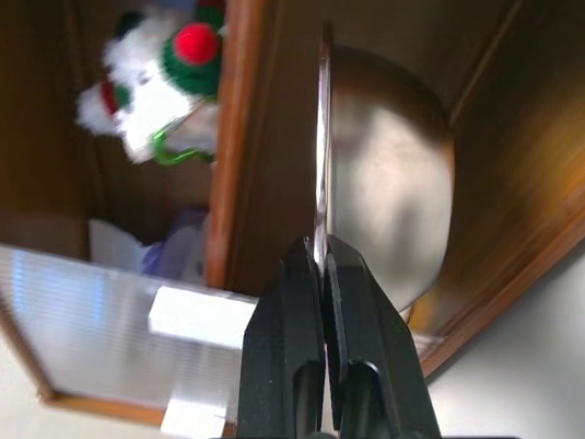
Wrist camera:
- Work out how far the spot at pixel x=161, y=349 is from the camera's viewpoint. Roughly is fine.
- 12 in.
- Which one is less deep in the scene, the spot at pixel x=294, y=315 or the spot at pixel x=191, y=298?
- The spot at pixel x=294, y=315.
- What depth does the camera see the spot at pixel x=84, y=276 at? Roughly is fine.
- 10 in.
- Would you say the spot at pixel x=530, y=208 is behind the spot at pixel x=139, y=95, depth-wise, from the camera's view? Return a boolean.
- False
- How far away from the viewer does the spot at pixel x=149, y=291 sit? Roughly is fine.
- 10 in.
- Between the spot at pixel x=149, y=291 and the spot at pixel x=191, y=298, what's the distance? Roughly is fine.
- 1 in.
- Could you tell me how far apart the spot at pixel x=161, y=349 and the spot at pixel x=530, y=208 really are? Roughly is fine.
- 10 in.
